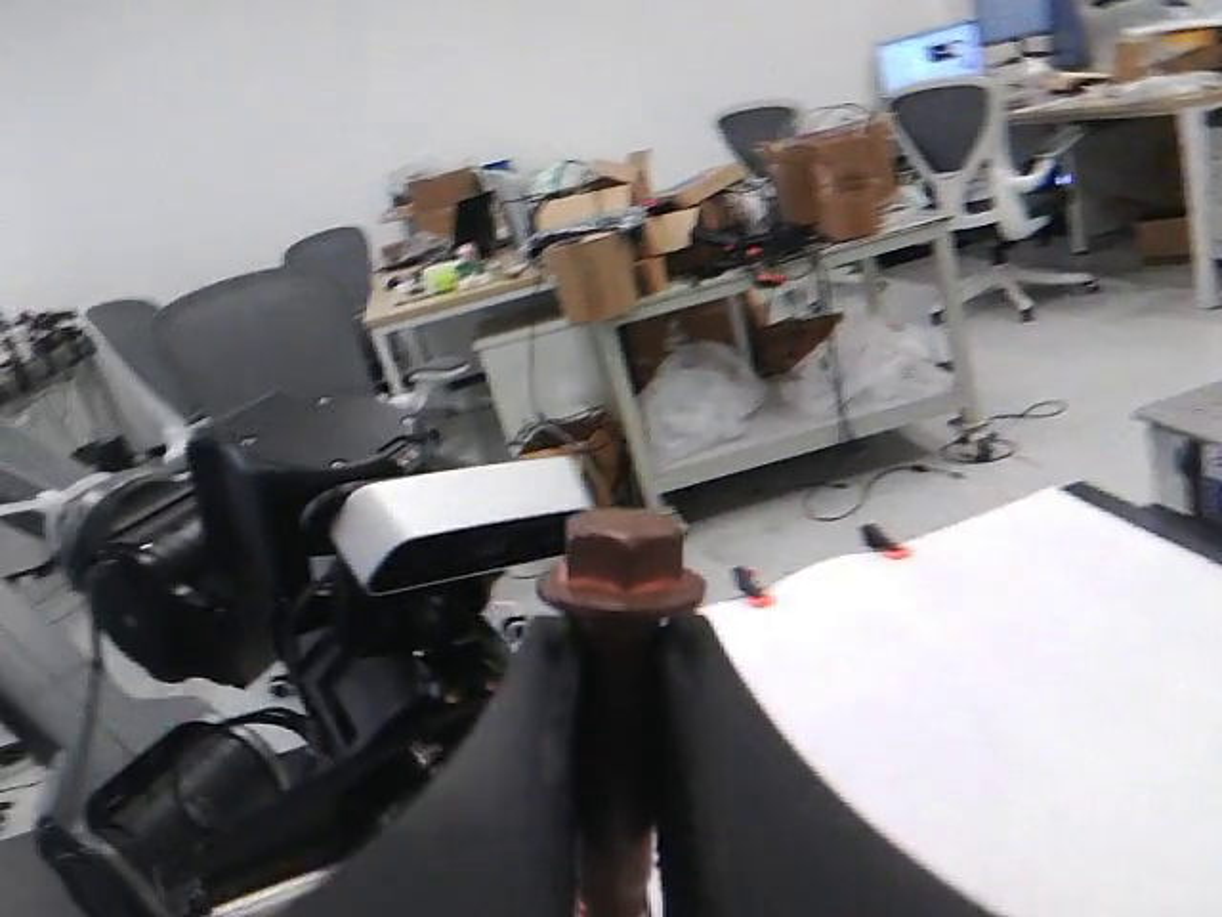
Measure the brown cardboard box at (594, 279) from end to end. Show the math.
Physical span ≈ 20.1 cm
Opposite edges: (585, 240), (604, 320)
Span in pixels = sqrt((604 - 585)^2 + (320 - 240)^2) = 82 px
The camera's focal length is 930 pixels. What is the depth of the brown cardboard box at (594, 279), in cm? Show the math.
Distance = focal length * physical span / span in pixels = 930 * 20.1 / 82 = 228.0 cm
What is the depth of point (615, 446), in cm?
265.1
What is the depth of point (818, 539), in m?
2.355
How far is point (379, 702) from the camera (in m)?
0.234
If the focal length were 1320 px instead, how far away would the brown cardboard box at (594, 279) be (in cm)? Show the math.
Distance = focal length * physical span / span in pixels = 1320 * 20.1 / 82 = 323.6 cm
